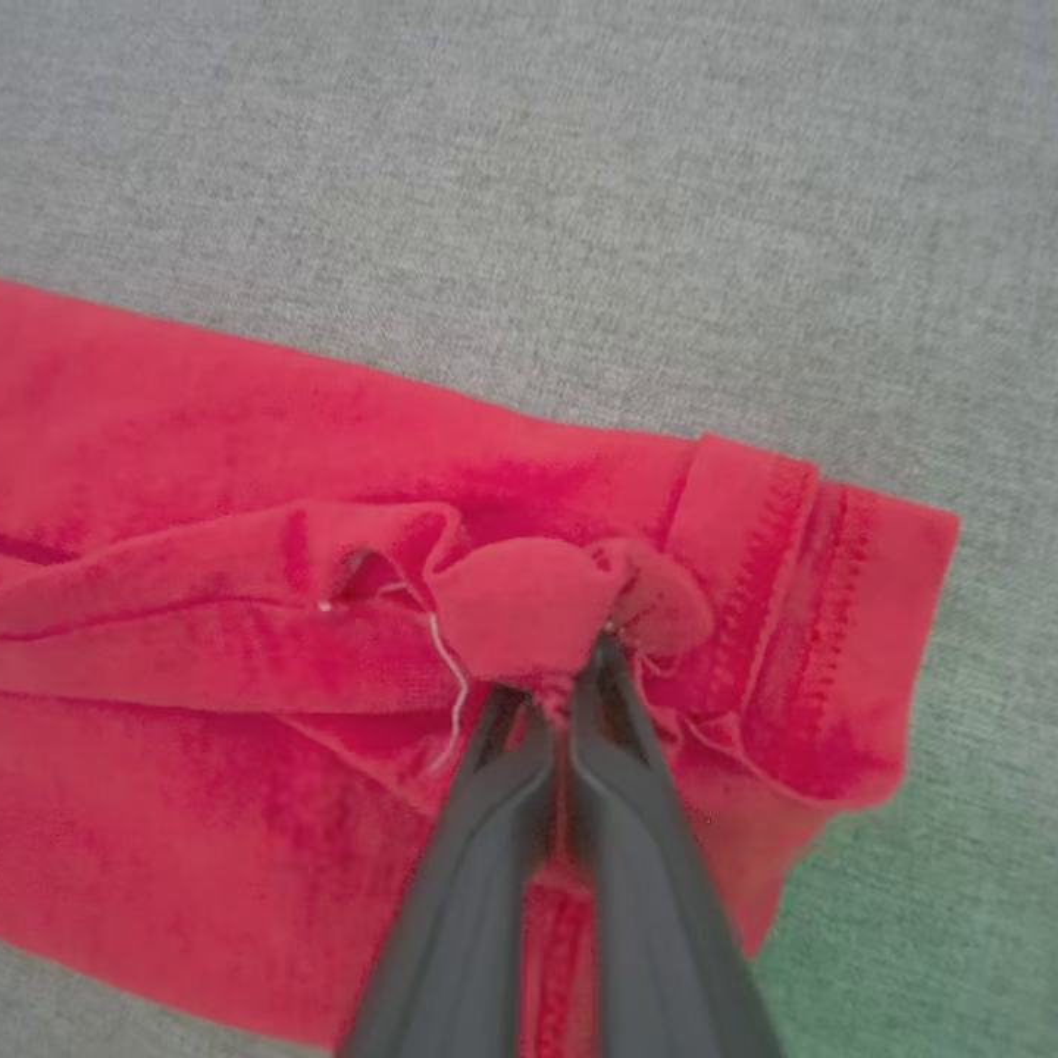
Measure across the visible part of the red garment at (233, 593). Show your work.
Real size ≈ 11.1 cm
Edge pixels: (145, 995), (287, 350)
Apparent size = √((287 − 145)² + (995 − 350)²) = 660 px
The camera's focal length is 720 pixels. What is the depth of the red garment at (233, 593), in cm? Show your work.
Distance from the camera = focal length × real size / apparent size = 720 × 11.1 / 660 = 12.1 cm
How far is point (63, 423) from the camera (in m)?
0.13
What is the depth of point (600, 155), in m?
0.14
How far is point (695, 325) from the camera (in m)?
0.13
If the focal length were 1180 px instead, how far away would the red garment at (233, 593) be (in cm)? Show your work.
Distance from the camera = focal length × real size / apparent size = 1180 × 11.1 / 660 = 19.8 cm
